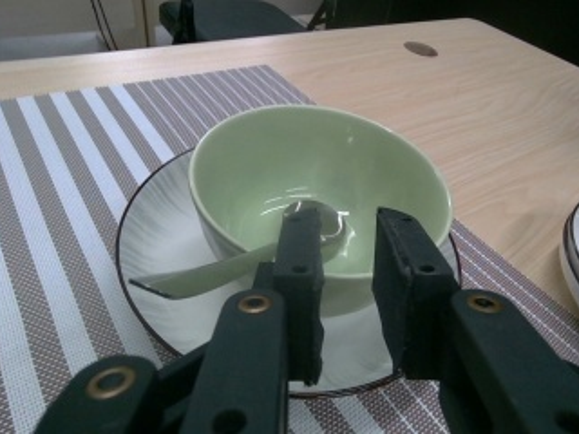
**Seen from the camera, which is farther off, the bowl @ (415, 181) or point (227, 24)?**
Point (227, 24) lies farther out.

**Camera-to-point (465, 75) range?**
About 49.4 cm from the camera.

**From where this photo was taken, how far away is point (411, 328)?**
Approximately 7.7 cm.

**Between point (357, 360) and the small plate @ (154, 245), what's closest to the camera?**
Point (357, 360) is nearer the lens.

